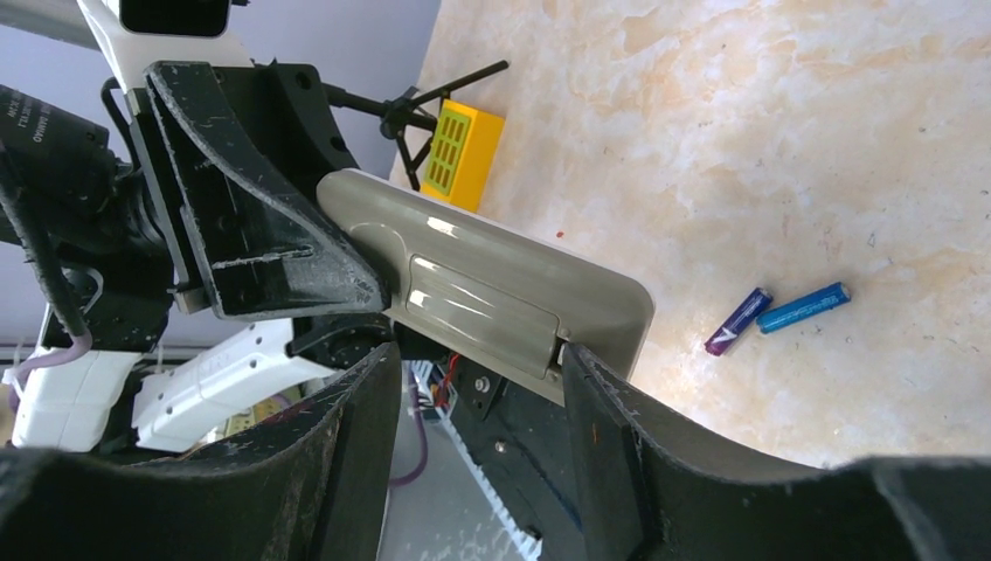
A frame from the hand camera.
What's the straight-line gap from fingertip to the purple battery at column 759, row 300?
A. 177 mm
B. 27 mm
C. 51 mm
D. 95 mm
A
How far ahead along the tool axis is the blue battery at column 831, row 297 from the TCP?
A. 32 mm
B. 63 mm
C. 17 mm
B
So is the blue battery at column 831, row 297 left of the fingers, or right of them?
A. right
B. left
A
